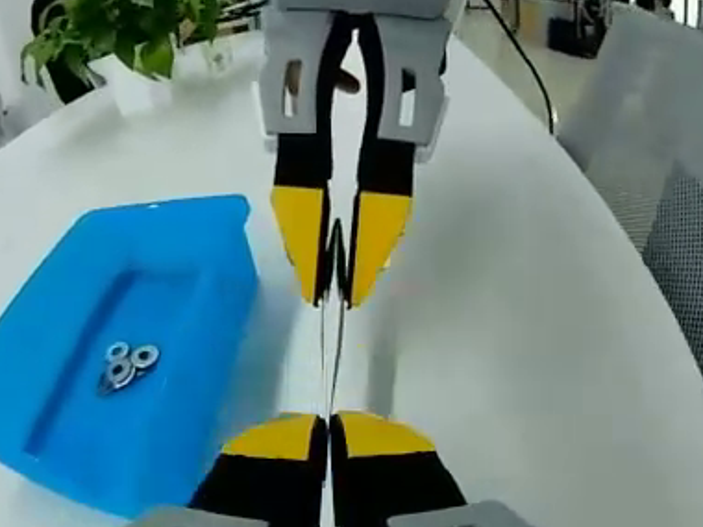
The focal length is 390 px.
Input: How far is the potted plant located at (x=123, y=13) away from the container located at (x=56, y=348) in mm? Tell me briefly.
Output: Around 536 millimetres.
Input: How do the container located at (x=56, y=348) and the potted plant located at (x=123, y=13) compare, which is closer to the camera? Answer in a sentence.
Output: The closer one is the container.
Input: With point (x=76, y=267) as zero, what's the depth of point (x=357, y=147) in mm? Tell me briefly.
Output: 165 millimetres.
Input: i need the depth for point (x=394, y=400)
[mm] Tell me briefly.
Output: Estimated at 160 millimetres.
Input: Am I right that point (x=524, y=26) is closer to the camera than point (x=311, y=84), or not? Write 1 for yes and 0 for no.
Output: 0
